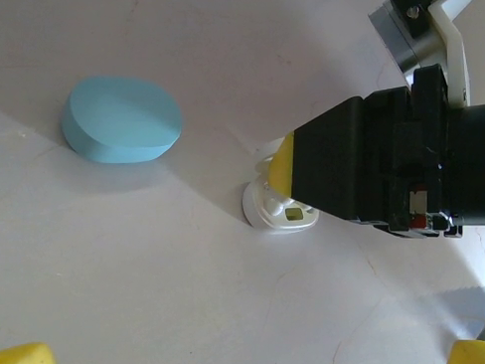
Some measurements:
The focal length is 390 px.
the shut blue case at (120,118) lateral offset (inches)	2.5 to the left
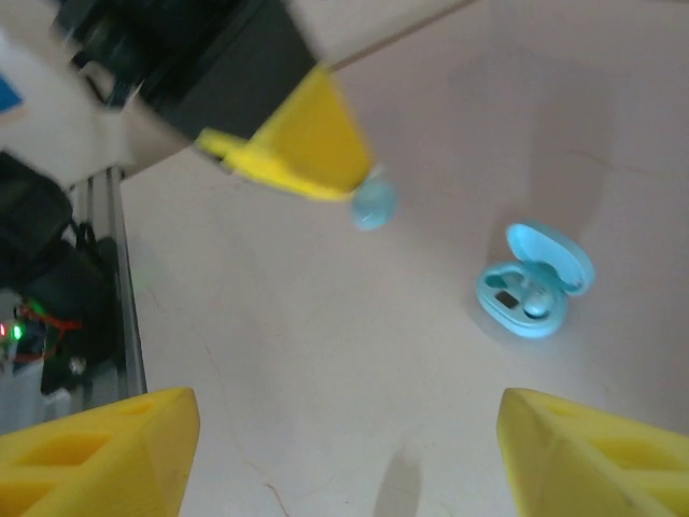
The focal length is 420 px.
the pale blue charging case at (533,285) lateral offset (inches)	4.6 to the right
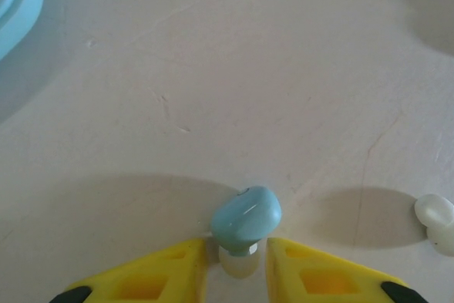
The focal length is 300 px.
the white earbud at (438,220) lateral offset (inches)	2.7 to the right
